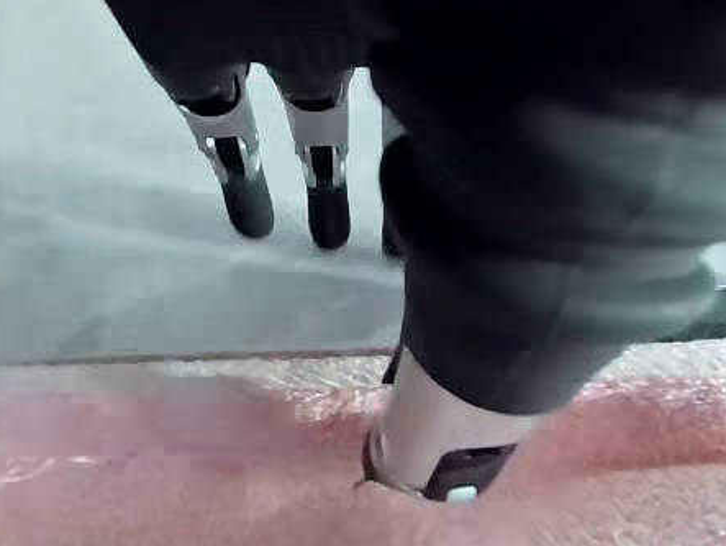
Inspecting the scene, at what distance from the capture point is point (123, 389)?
0.14 metres

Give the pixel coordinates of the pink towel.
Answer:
(669, 536)

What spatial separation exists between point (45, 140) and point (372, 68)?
14.4cm

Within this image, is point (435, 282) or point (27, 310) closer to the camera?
point (435, 282)

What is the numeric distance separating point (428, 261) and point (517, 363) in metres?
0.02

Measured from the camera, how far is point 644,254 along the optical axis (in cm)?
6.1

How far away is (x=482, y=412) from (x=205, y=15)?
81 mm

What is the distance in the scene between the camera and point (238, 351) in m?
0.14

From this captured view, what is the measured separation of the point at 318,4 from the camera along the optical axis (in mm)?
79

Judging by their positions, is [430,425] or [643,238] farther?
[430,425]

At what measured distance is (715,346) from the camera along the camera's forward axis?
0.380 ft

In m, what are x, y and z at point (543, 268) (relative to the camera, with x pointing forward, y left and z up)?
(0.061, -0.023, 0.001)

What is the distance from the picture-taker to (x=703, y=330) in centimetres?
14.5

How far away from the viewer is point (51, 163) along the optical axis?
6.47 inches

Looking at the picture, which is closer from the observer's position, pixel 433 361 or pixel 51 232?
pixel 433 361

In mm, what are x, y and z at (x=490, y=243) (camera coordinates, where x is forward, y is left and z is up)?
(62, -16, 4)

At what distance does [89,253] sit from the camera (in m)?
0.15

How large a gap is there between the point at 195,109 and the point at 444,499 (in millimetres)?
103
